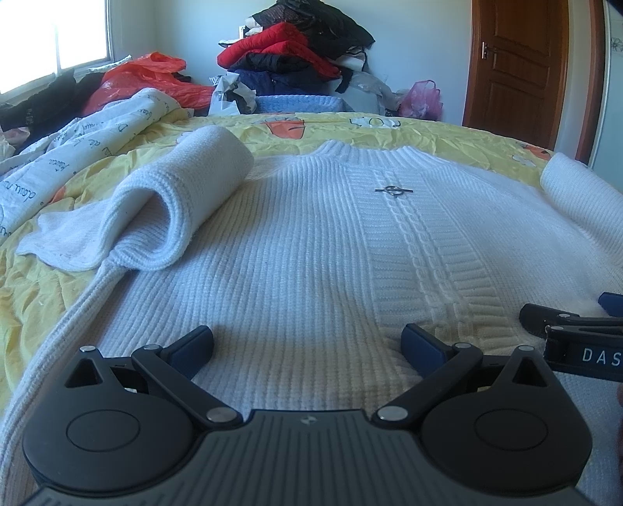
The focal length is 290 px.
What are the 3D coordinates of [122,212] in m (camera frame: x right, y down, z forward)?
(-0.114, -0.028, 0.152)

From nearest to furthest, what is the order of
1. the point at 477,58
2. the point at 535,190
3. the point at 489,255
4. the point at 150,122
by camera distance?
the point at 489,255, the point at 535,190, the point at 150,122, the point at 477,58

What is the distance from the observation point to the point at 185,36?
5.863 ft

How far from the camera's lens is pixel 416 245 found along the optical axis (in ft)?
0.66

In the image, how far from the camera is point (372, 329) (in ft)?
0.46

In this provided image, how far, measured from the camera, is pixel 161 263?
16.1 cm

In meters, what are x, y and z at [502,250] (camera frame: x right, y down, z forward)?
(0.155, -0.006, 0.194)

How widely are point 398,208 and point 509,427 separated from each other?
21.6cm

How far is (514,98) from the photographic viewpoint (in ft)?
4.98

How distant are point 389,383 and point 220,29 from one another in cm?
258.8

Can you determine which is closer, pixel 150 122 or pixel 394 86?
pixel 150 122

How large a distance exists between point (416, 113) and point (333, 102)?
1.22 meters

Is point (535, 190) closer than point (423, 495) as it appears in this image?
No

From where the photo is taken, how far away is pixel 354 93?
1470 mm

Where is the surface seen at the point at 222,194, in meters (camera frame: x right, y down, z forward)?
(-0.064, -0.049, 0.211)

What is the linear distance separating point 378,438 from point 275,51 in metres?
1.60

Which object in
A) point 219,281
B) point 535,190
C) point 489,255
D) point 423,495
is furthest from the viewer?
point 535,190

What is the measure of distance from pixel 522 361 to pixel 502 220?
0.21 metres

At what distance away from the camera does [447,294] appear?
0.16m

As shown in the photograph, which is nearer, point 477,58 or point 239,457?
point 239,457

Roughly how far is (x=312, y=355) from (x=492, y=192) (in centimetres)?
27.3

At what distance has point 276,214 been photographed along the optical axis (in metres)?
0.23

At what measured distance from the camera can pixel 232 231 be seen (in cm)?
20.5
